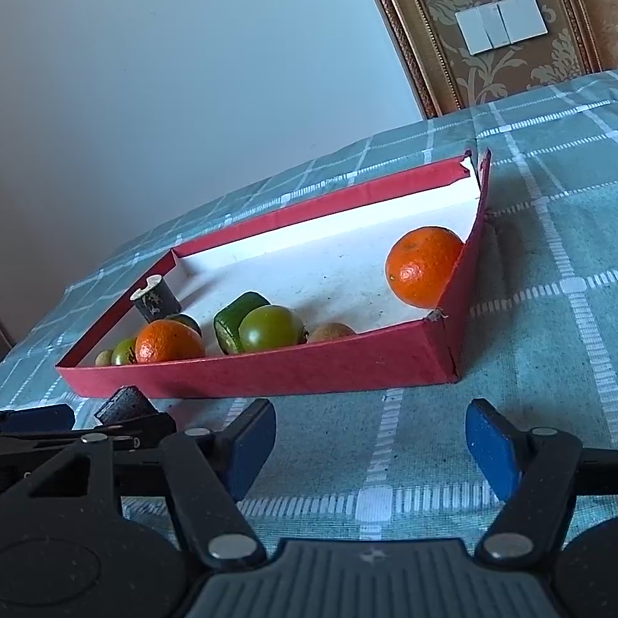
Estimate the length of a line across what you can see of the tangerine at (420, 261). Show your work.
Actual size ≈ 4.2 cm
Opposite edges: (402, 300), (437, 226)
Size in the image = √((437 − 402)² + (300 − 226)²) = 82 px
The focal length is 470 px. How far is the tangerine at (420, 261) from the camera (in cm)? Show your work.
Depth = focal length × actual size ÷ size in the image = 470 × 4.2 ÷ 82 = 24.1 cm
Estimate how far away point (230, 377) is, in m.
0.230
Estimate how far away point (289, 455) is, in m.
0.195
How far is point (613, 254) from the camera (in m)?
0.223
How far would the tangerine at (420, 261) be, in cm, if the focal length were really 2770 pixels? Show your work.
Depth = focal length × actual size ÷ size in the image = 2770 × 4.2 ÷ 82 = 141.9 cm
